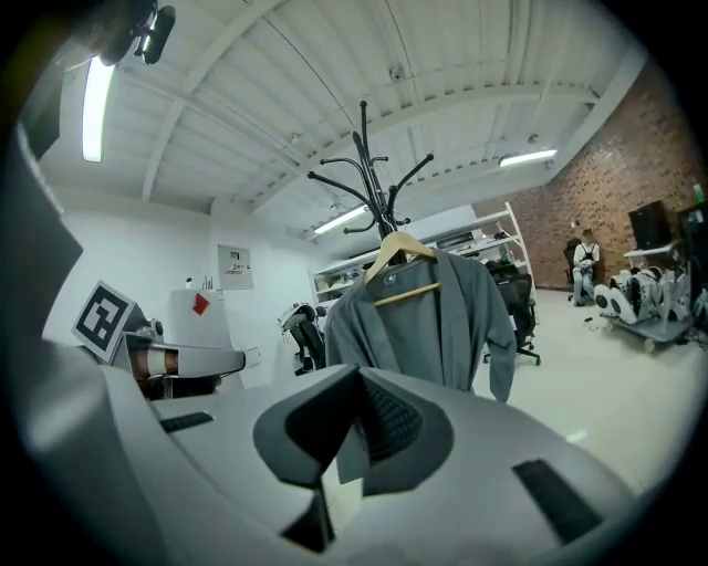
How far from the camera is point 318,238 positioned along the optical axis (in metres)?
4.08

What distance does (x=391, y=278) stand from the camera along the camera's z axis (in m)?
0.41

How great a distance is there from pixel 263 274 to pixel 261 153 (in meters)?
1.62

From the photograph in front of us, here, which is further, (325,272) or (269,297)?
(325,272)

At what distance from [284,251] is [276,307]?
1107 mm

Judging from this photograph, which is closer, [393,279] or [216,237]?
[393,279]

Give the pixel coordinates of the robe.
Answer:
[426, 326]

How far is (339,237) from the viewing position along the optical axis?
4000mm

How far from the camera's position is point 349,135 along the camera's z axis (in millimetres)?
1483

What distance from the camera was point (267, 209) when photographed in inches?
96.87

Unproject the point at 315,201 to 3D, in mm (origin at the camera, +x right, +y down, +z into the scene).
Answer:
(-663, -1348, 2649)

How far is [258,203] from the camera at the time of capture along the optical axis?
214.2 centimetres

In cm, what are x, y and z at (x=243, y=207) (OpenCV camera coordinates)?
(-171.6, -114.2, 219.0)

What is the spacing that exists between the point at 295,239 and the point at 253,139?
221.5cm

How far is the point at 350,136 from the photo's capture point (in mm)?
1480

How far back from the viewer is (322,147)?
160.5 centimetres

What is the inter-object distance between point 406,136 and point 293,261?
2717mm

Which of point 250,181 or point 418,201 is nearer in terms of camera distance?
point 250,181
